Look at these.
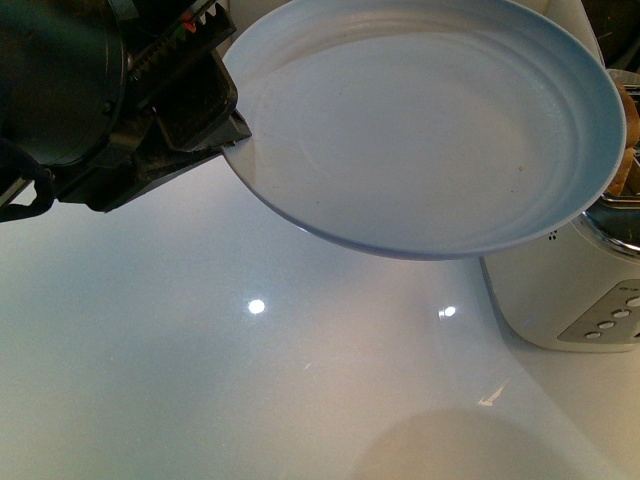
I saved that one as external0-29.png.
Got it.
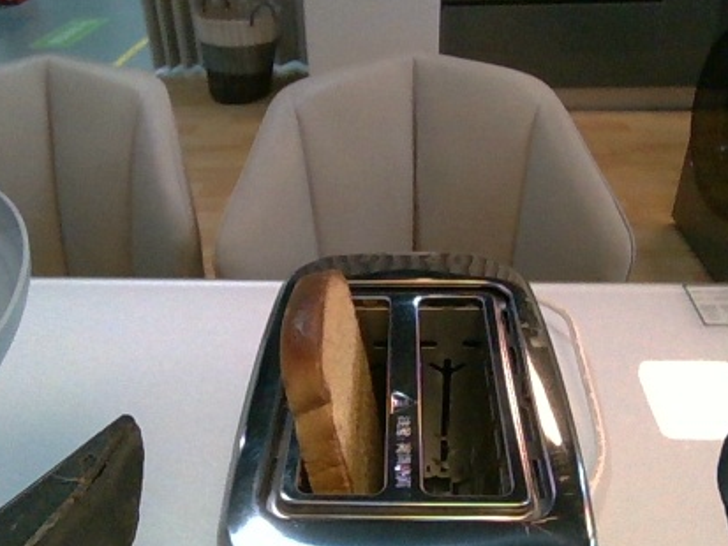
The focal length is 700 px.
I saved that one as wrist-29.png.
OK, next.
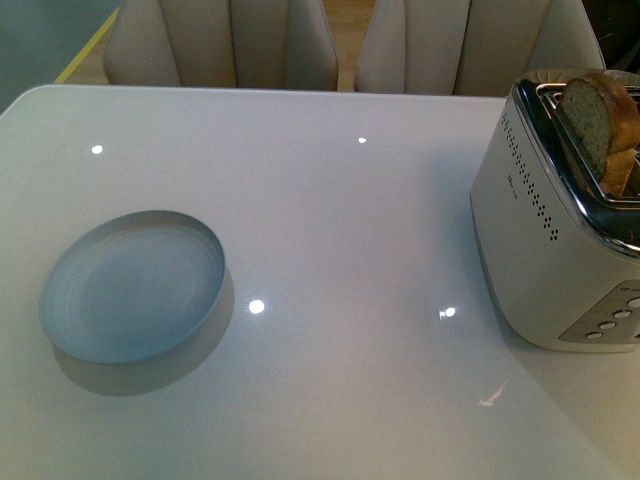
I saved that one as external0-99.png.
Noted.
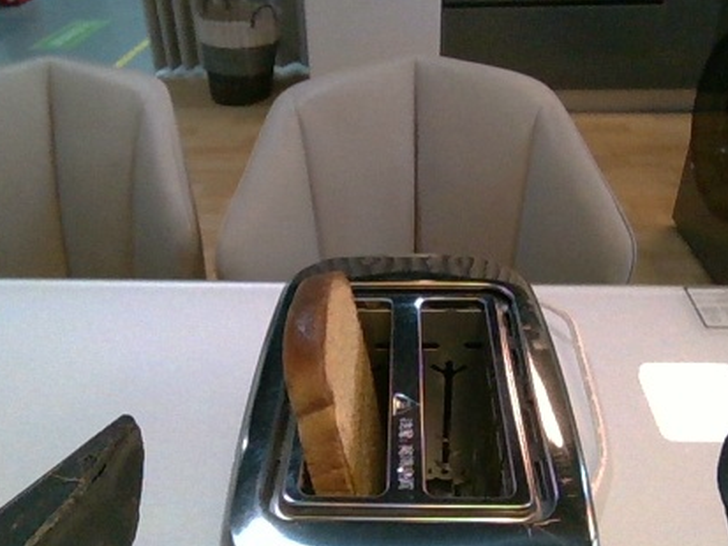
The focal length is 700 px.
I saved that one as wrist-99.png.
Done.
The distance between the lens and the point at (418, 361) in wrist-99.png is 35.3 cm.
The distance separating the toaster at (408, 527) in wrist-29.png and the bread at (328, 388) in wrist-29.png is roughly 6.4 cm.
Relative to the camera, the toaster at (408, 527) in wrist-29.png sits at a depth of 26.6 cm.
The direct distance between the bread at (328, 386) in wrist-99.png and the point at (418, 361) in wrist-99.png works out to 7.5 cm.
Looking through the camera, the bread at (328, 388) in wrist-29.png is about 29.3 cm away.
